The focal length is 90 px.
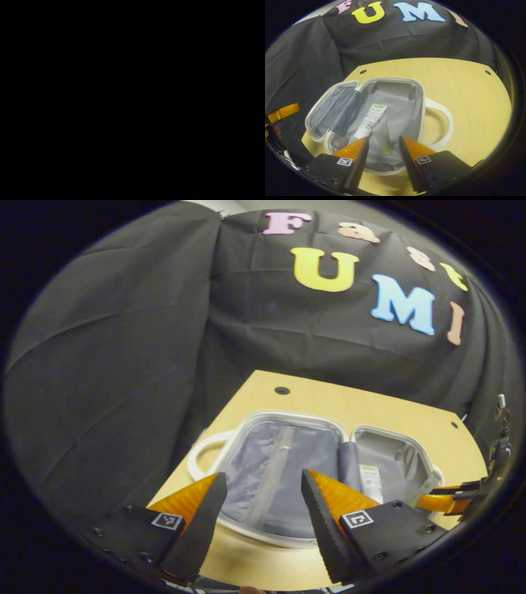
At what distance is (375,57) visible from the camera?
28.12 inches

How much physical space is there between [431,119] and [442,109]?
5.6 centimetres

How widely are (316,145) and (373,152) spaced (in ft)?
0.968

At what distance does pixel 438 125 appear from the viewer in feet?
0.685

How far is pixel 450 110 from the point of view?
8.94 inches

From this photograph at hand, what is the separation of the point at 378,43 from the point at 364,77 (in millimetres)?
402

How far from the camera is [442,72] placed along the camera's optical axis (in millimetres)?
361

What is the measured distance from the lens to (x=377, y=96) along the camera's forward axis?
0.314 m

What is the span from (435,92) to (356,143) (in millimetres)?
291

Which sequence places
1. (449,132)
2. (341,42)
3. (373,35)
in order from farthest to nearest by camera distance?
(341,42) → (373,35) → (449,132)

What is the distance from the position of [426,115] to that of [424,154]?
0.179 metres

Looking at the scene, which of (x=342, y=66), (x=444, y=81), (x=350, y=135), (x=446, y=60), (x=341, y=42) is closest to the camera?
(x=350, y=135)

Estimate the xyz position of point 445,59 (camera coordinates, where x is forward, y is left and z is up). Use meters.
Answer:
(0.458, -0.353, 0.296)

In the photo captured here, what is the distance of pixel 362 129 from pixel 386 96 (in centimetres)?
15.4

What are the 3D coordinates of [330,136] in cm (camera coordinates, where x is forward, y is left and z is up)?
(15.7, 16.8, -11.8)

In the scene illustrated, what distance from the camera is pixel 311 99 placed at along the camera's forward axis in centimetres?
58.4

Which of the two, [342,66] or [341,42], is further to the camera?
[342,66]

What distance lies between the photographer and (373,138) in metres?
0.215

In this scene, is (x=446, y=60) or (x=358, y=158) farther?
(x=446, y=60)

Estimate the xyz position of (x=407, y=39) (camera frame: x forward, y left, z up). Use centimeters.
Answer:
(52.2, -11.5, 51.1)

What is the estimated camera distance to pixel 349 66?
2.774 feet

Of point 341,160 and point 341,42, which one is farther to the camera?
point 341,42

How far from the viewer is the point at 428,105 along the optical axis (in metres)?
0.212
